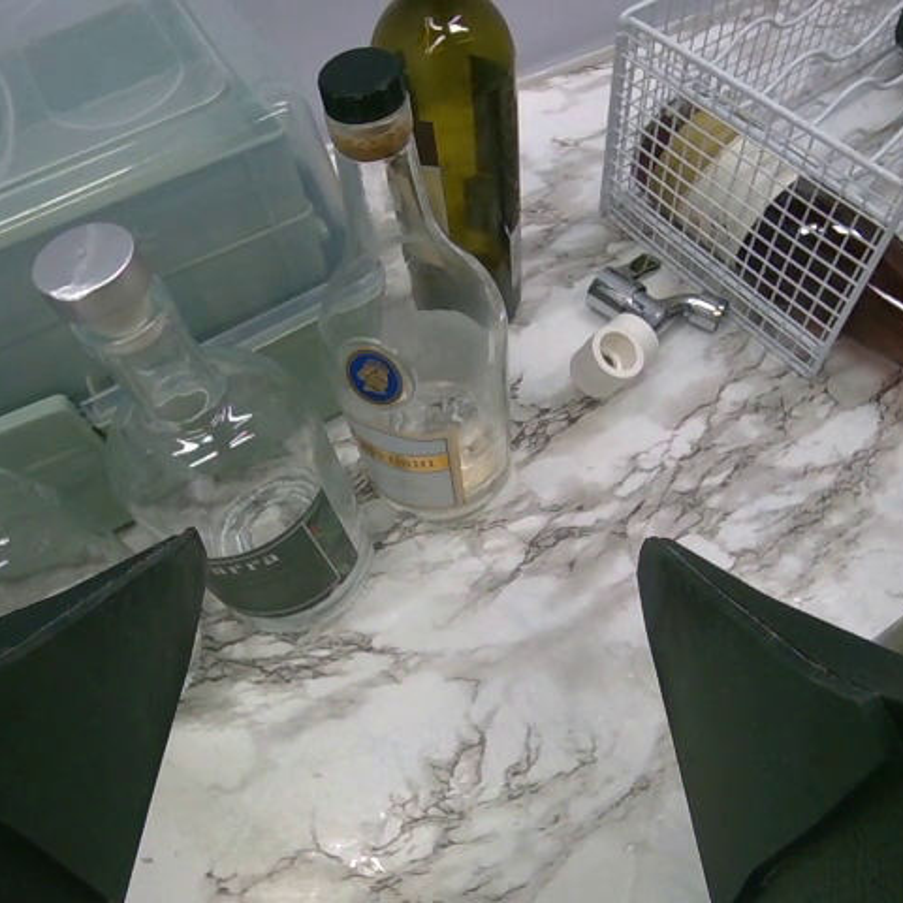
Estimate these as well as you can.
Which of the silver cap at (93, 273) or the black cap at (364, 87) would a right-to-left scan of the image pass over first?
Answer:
the black cap
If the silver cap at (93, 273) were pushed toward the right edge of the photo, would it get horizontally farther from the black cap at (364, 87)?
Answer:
no
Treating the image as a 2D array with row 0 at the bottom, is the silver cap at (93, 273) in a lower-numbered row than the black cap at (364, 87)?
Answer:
yes
